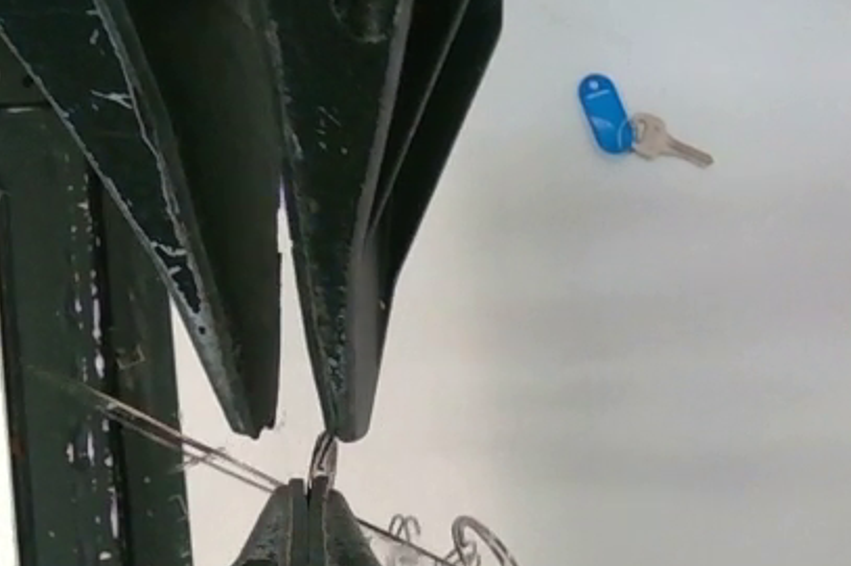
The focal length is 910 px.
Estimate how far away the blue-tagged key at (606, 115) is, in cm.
52.6
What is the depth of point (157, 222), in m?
0.127
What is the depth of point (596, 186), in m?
0.507
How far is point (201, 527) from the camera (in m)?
0.459
